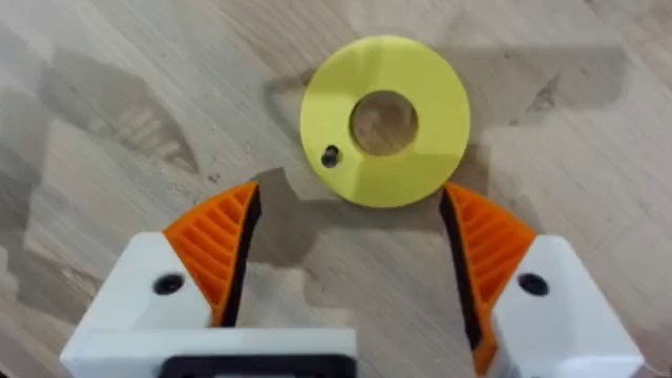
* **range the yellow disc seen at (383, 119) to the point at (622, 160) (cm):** 14
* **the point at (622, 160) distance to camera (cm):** 21
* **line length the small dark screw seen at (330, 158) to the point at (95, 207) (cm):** 16
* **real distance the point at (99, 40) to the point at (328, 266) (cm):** 19
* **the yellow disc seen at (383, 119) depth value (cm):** 22
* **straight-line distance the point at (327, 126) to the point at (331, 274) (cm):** 10
